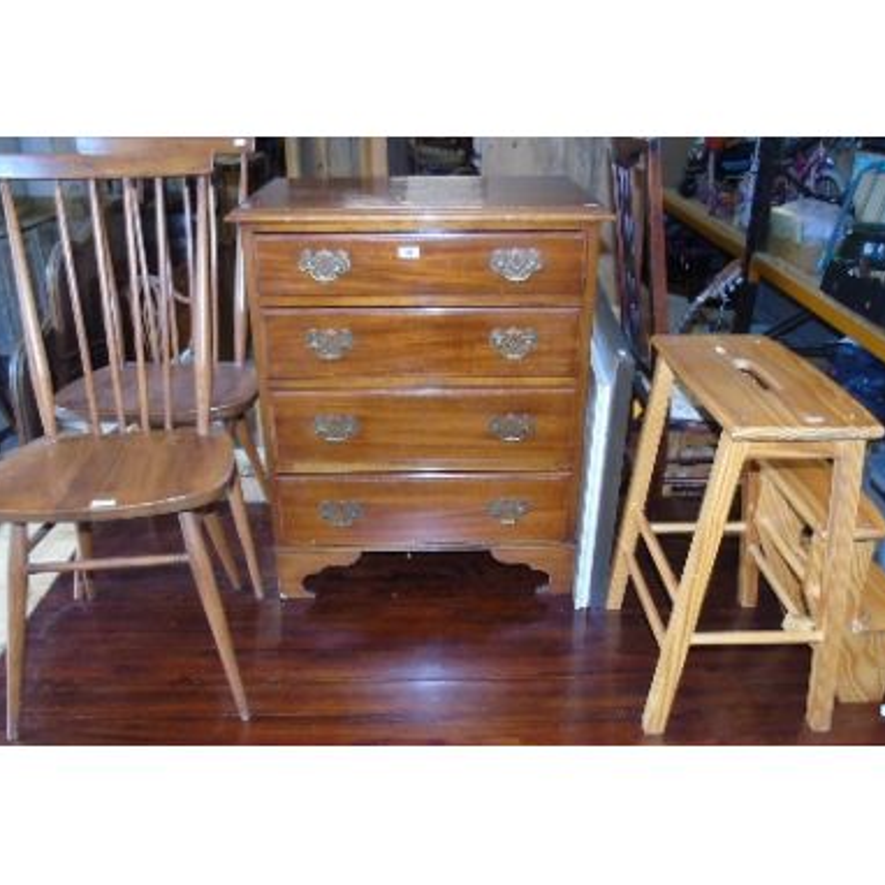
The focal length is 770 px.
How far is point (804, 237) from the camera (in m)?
2.516
